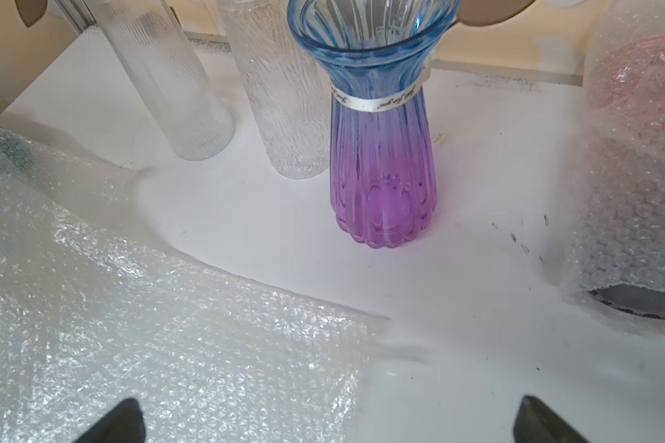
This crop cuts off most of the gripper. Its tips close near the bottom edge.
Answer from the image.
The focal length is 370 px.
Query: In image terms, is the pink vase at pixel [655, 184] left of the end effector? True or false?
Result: False.
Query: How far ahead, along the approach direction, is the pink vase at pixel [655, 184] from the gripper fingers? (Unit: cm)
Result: 17.7 cm.
